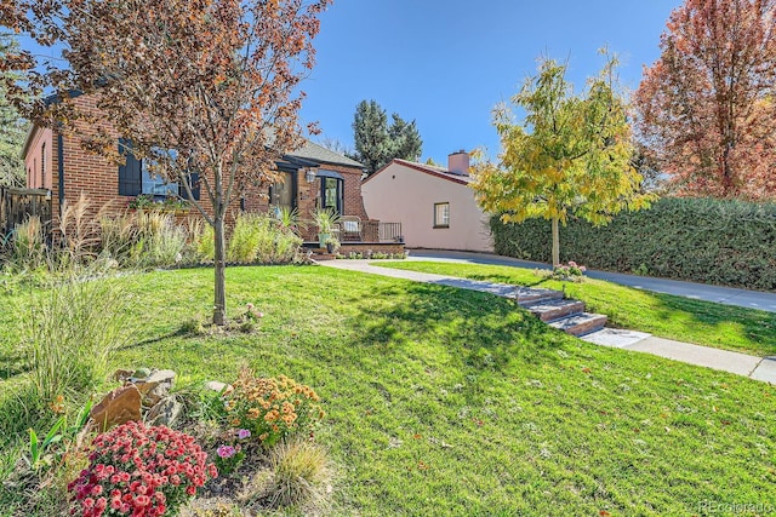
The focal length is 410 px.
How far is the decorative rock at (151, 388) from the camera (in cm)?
290.1
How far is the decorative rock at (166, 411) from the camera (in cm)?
277.5
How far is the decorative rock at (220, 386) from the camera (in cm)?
317.6
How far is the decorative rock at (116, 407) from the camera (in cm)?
255.9
